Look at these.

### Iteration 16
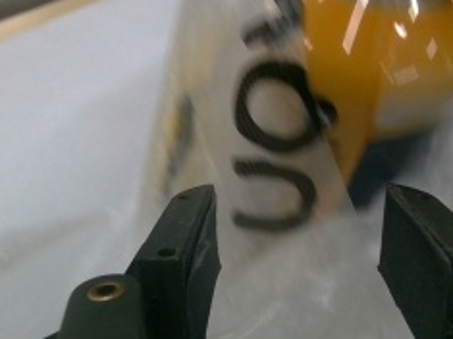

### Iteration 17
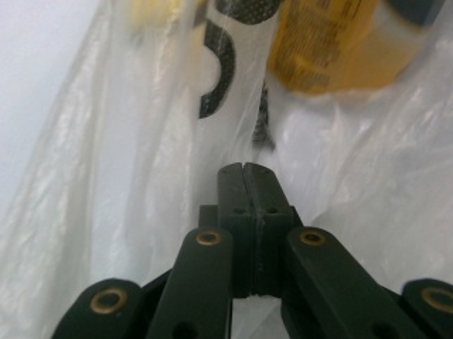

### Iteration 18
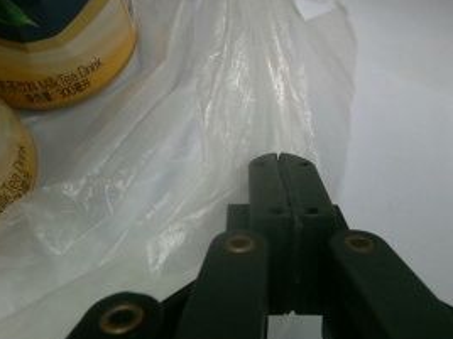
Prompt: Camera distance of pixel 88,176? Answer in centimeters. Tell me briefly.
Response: That's 11.0 cm.

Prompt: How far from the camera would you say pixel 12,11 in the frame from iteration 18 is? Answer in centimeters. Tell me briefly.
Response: It's 9.2 cm away.

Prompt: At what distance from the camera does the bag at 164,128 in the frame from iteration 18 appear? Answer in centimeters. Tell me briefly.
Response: I'd say 11.8 cm.

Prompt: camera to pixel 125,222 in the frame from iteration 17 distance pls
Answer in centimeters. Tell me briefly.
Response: I'd say 9.9 cm.

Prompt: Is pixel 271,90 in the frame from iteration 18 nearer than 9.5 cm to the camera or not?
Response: No

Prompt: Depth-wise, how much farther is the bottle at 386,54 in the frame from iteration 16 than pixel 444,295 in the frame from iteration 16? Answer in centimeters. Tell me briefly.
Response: 3.4 cm more distance.

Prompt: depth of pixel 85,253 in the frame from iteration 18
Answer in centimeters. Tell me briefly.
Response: Around 9.1 cm.

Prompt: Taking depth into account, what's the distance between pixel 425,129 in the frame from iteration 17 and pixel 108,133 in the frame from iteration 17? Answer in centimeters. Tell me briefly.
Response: Estimated: 11.4 cm.

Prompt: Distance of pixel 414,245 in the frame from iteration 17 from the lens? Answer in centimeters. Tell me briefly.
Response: It's roughly 9.8 cm from the lens.

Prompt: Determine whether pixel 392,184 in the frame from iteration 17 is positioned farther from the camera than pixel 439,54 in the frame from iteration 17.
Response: No

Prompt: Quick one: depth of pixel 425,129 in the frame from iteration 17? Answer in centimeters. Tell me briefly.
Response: 11.1 cm from the camera.

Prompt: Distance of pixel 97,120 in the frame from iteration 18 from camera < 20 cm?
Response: Yes

